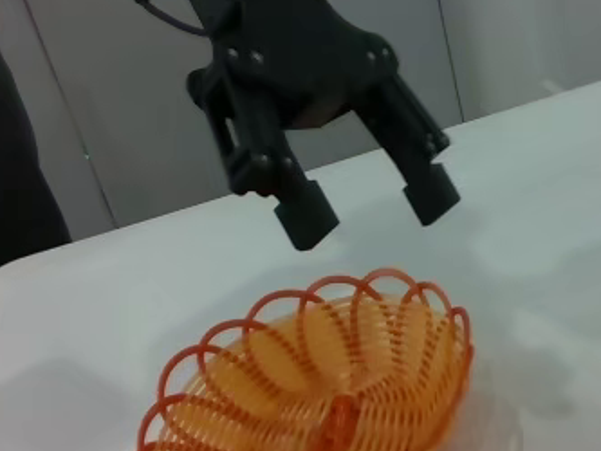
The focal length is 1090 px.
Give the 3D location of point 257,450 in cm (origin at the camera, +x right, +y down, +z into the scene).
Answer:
(-2.0, 10.3, 50.0)

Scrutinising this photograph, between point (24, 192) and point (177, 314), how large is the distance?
863 millimetres

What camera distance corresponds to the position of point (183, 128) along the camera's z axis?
2.170 meters

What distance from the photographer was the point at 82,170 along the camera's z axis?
2.187 metres

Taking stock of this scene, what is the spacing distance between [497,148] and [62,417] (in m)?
0.360

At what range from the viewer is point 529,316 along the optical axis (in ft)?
1.886

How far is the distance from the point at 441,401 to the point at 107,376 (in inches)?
9.10

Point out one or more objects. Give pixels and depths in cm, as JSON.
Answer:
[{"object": "yellow basket", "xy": [302, 430], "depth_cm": 50.8}]

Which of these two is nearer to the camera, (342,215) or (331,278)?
(331,278)

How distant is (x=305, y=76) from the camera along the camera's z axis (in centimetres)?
44.0

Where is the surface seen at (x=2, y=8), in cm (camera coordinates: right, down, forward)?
(-51.9, -38.2, 203.8)

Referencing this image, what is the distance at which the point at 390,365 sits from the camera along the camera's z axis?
514 mm

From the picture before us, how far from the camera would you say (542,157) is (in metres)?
0.749

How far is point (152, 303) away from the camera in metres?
0.688

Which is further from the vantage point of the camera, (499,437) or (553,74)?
(553,74)

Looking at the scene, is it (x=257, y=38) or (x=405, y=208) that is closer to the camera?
(x=257, y=38)

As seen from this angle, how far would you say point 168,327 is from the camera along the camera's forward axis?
657mm

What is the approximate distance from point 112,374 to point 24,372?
0.059 m
